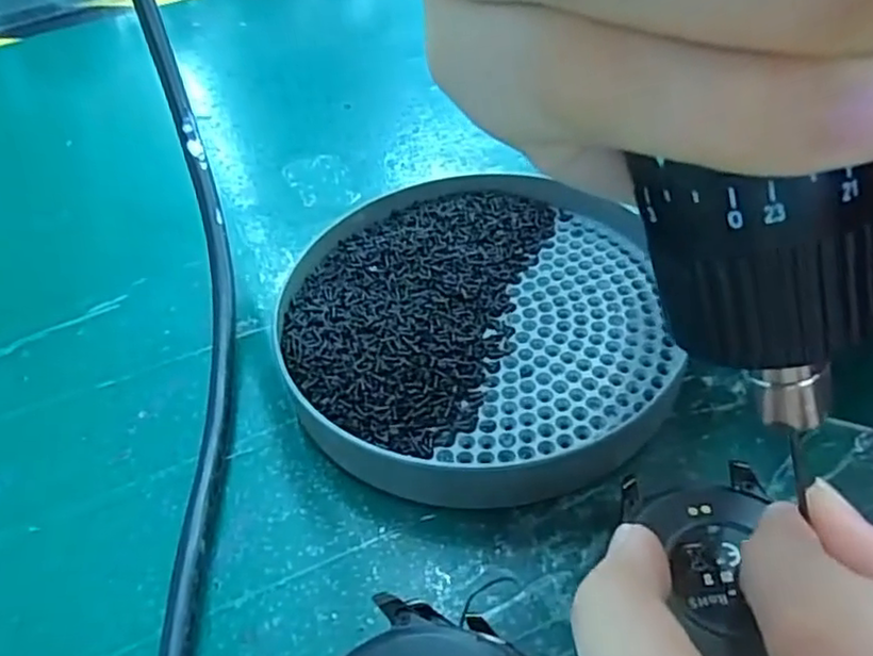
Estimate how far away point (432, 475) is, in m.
0.195
